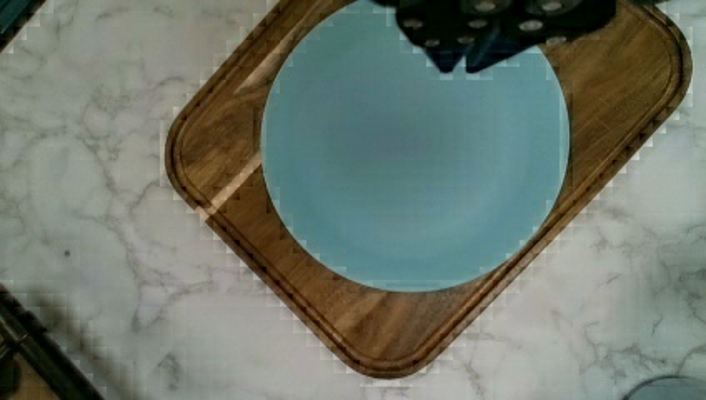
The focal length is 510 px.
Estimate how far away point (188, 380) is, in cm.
47.0
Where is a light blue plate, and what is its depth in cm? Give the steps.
Location: (417, 157)
Edges: (265, 114), (556, 197)
Size in the image = √((556 − 265)² + (197 − 114)²) = 303 px
Real size ≈ 25.3 cm
Distance from the camera = focal length × real size / size in the image = 510 × 25.3 / 303 = 42.6 cm
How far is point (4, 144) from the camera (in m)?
0.520
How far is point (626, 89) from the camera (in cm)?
42.7
